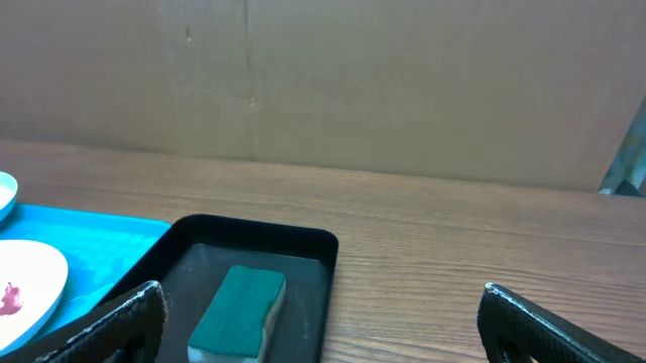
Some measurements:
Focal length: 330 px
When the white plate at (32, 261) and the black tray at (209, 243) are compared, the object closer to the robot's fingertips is the black tray.
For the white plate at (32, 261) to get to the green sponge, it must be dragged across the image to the right.
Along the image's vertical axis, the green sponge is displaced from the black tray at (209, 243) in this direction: down.
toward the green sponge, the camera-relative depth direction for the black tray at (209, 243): closer
